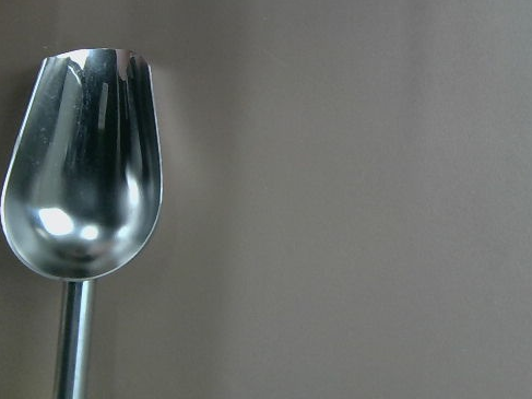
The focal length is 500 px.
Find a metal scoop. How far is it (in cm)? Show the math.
Location: (80, 171)
Opposite edges: (0, 223), (156, 223)
Size in the image = 156 - 0 = 156 px
Actual size: about 9.1 cm
Depth = focal length * actual size / size in the image = 500 * 9.1 / 156 = 29.2 cm
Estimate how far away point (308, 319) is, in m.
0.342
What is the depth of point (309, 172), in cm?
34.0
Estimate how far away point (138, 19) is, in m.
0.341
